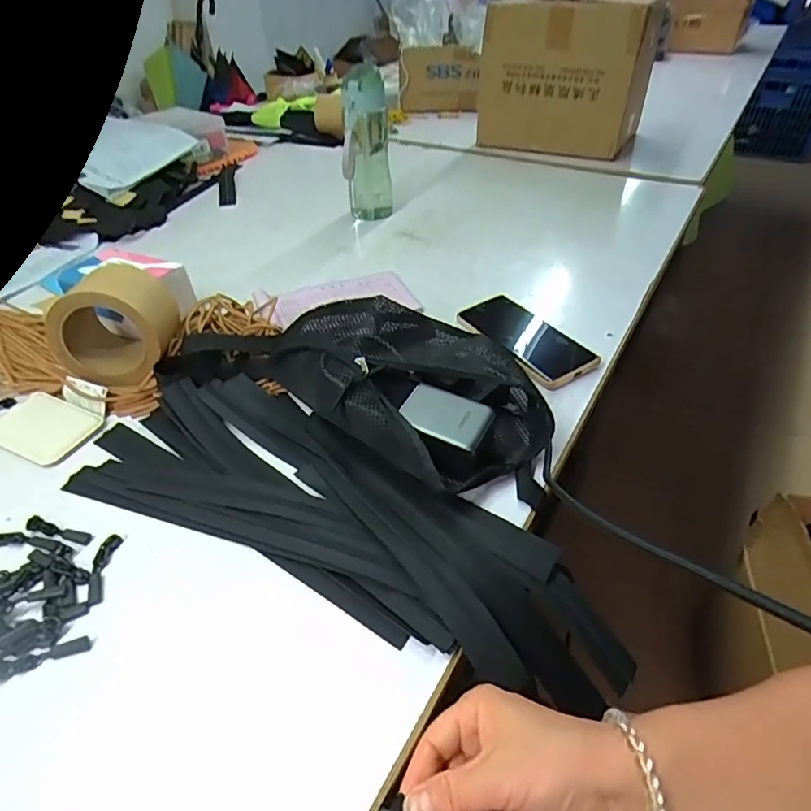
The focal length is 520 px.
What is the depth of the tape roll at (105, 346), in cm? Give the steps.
Endpoints: (44, 322), (181, 322)
Real size: about 14.4 cm
Size in pixels = 181 - 44 = 137 px
Depth = focal length * real size / size in pixels = 520 * 14.4 / 137 = 54.7 cm
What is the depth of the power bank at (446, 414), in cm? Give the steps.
Endpoints: (404, 401), (485, 433)
Real size: about 7.4 cm
Size in pixels = sqrt((485 - 404)^2 + (433 - 401)^2) = 87 px
Depth = focal length * real size / size in pixels = 520 * 7.4 / 87 = 44.2 cm
